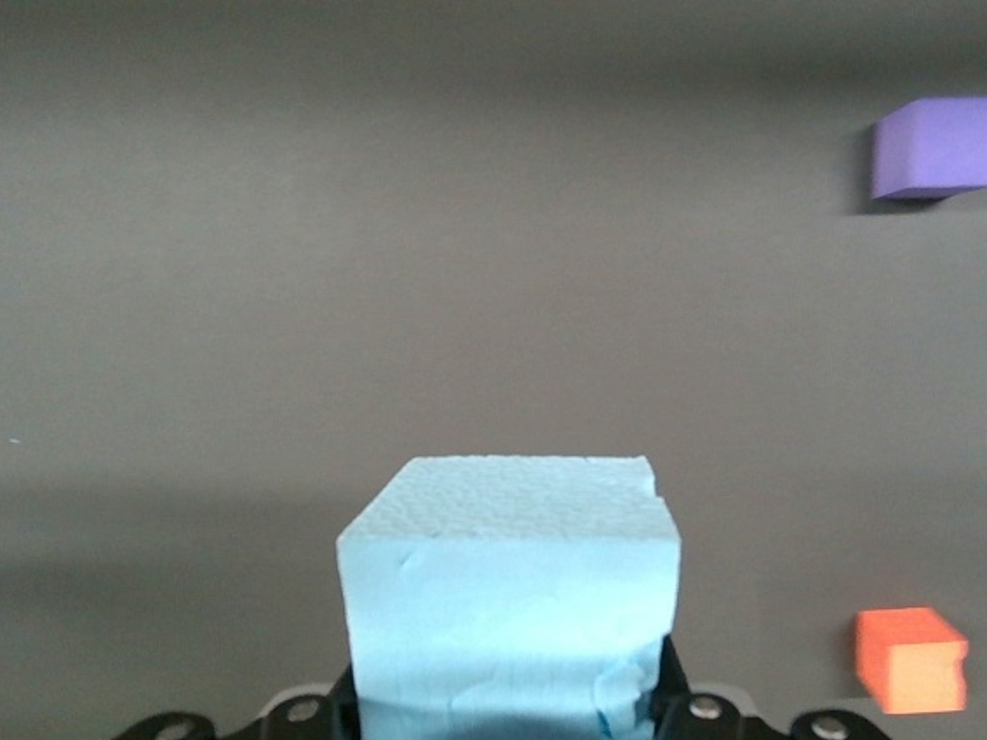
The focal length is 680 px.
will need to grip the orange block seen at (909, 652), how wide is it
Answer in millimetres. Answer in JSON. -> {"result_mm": 82}
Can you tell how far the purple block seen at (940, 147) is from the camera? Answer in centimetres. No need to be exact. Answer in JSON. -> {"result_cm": 47}
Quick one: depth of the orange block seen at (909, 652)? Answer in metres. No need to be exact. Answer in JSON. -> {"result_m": 0.54}
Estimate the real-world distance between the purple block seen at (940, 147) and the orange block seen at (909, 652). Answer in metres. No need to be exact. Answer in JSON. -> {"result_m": 0.39}
